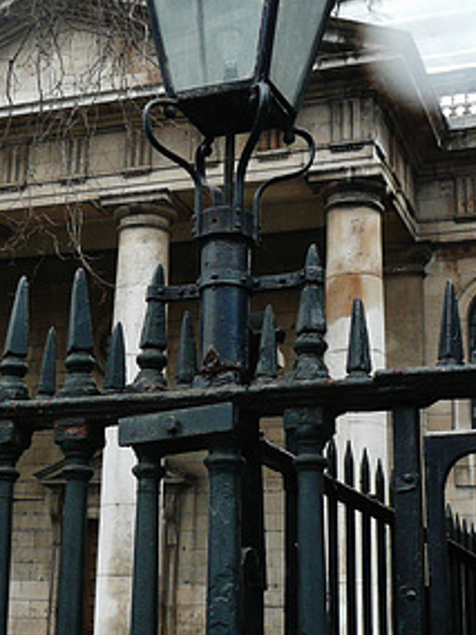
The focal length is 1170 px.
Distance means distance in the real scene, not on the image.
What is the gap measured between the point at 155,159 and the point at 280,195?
2.08m

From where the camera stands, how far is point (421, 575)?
2.28m

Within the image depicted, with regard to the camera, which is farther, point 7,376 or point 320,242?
point 320,242

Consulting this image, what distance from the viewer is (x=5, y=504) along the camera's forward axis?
8.46 feet

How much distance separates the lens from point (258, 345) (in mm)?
2773

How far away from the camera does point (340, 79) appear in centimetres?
1649

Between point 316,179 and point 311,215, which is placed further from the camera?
point 311,215

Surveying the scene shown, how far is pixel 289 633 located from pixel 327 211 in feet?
45.7

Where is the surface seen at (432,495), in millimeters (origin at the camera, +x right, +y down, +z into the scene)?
(396, 363, 2454)

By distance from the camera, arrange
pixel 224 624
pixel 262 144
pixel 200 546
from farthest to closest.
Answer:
pixel 200 546 → pixel 262 144 → pixel 224 624

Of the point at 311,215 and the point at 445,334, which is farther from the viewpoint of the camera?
the point at 311,215

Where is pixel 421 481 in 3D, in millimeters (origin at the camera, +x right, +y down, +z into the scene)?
(376, 338, 2467)

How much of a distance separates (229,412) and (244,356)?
24 centimetres

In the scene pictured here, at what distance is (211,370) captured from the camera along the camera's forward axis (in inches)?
95.5

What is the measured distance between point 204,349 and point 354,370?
34 centimetres

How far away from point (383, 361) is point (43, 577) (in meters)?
8.02

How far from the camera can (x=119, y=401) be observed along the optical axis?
95.7 inches

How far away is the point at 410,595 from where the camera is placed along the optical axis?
227 cm

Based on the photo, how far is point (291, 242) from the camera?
2037 centimetres

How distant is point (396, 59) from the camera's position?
16.4 meters

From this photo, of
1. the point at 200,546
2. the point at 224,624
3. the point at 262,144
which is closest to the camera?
the point at 224,624

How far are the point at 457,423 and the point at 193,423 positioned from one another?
14.8 m

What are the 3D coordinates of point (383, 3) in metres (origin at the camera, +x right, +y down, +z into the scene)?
(3.37, -7.32, 27.37)
